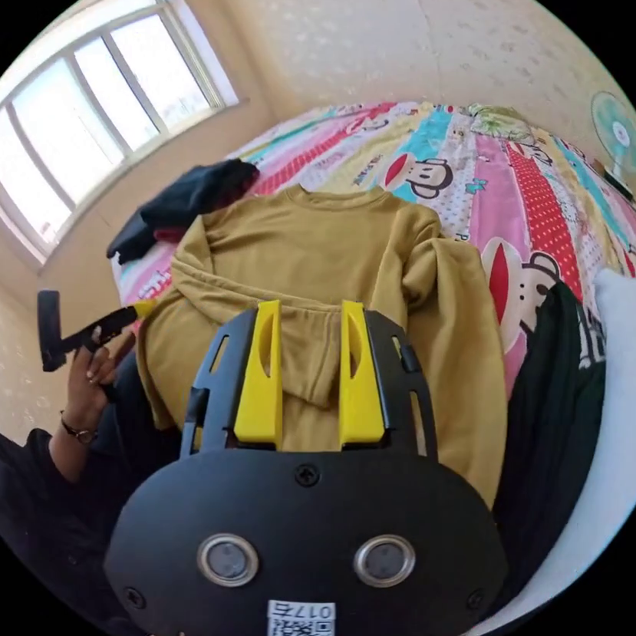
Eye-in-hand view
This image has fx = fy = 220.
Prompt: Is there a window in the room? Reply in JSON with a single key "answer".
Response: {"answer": "yes"}

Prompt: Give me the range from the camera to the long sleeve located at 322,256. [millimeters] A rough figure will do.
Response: approx. 337mm

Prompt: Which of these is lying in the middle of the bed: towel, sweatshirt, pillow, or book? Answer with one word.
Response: Sweatshirt

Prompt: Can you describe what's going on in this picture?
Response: A black and yellow gripper is held over clothes laid on a bed with a colorful cartoon monkey cover, next to a window, with a person's hand holding another tool at the left.

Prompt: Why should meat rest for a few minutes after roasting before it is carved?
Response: Resting helps the meat hold on to its juices when it is cut.

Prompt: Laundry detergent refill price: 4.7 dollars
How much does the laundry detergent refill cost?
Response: The laundry detergent refill costs 4.7 dollars.

